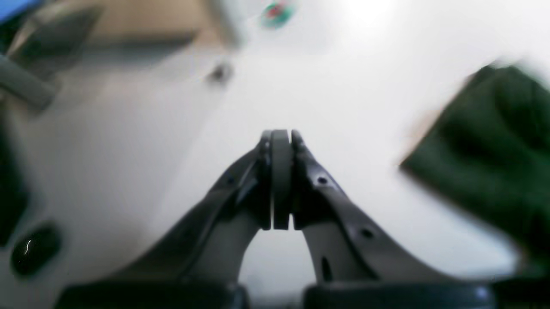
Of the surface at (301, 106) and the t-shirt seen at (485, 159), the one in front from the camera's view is the t-shirt seen at (485, 159).
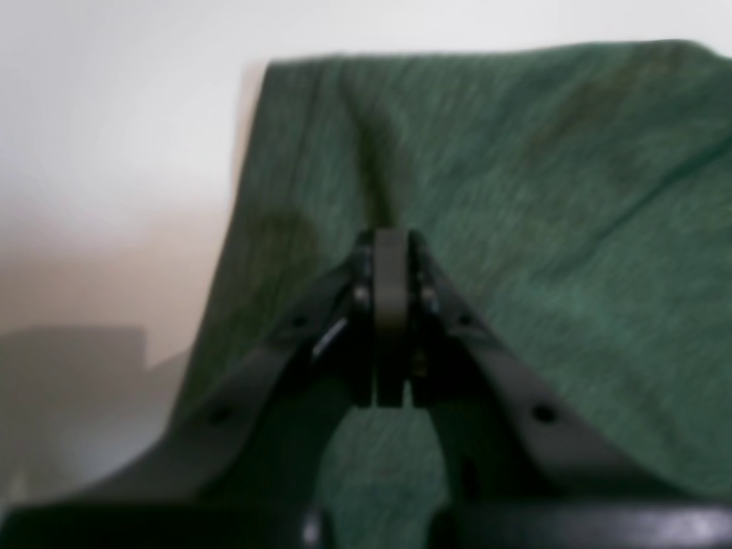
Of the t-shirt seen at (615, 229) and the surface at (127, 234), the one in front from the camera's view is the surface at (127, 234).
